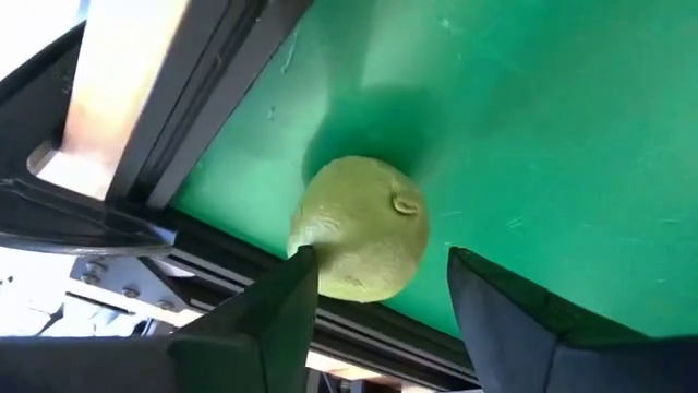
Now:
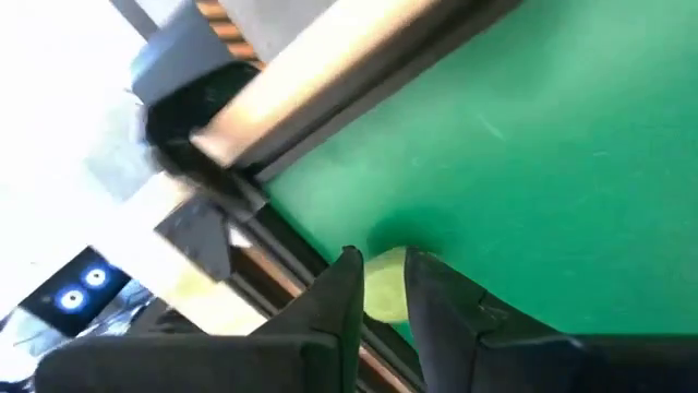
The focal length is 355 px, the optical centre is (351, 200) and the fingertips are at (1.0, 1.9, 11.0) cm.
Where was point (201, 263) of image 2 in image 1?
[145, 299]
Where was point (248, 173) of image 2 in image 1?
[138, 197]
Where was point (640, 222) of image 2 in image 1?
out of view
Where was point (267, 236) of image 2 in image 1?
[200, 261]
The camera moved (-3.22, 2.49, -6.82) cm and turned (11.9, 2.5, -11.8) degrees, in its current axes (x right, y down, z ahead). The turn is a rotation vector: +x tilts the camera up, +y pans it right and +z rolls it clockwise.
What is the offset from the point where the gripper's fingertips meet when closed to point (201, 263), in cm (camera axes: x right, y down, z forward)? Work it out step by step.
Match in image 1: (145, 299)
Lens distortion: small
With the camera's turn undone = (145, 299) rotated by (-11.9, -2.5, 11.8) degrees = (82, 336)
Shift in x = 82 - 201 = -119 px
Pixels from centre = 82 - 351 = -269 px
Depth = (focal length × move right - pixels from centre × move ahead) / shift = (355 × (-3.22) - (-269) × (-6.82)) / (-119) = (-1143.1 - 1834.58) / (-119) = -2977.68 / (-119) = 25.0 cm
Right of the camera ≈ -10.7 cm
Down from the camera ≈ 4.5 cm
From the fingertips = (right, down, depth) - fingertips = (-10.7, 4.5, 25.0) - (1.0, 1.9, 11.0) = (-11.7, 2.6, 14.0) cm
Between the fingers? no
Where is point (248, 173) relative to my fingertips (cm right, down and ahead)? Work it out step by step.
Match in image 1: (138, 197)
Lens distortion: small
With the camera's turn undone = (138, 197) rotated by (-11.9, -2.5, 11.8) degrees = (112, 225)
Shift in x = 112 - 248 = -136 px
Pixels from centre = 112 - 351 = -239 px
Depth = (focal length × move right - pixels from centre × move ahead) / shift = (355 × (-3.22) - (-239) × (-6.82)) / (-136) = (-1143.1 - 1629.98) / (-136) = -2773.08 / (-136) = 20.4 cm
Right of the camera = (x - centre x) × depth / focal length = (248 - 351) × 20.4 / 355 = -5.9 cm
Down from the camera = (y - centre y) × depth / focal length = (173 - 200) × 20.4 / 355 = -1.6 cm
From the fingertips = (right, down, depth) - fingertips = (-5.9, -1.6, 20.4) - (1.0, 1.9, 11.0) = (-6.9, -3.5, 9.4) cm
Between the fingers? no
